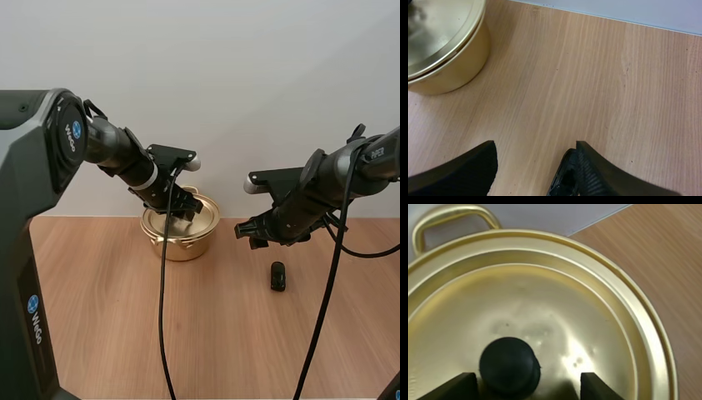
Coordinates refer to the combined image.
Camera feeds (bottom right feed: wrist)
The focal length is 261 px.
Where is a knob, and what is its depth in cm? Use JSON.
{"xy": [510, 366], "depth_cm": 10.2}
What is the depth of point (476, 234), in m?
0.141
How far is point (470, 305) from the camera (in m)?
0.135
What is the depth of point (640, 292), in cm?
14.0
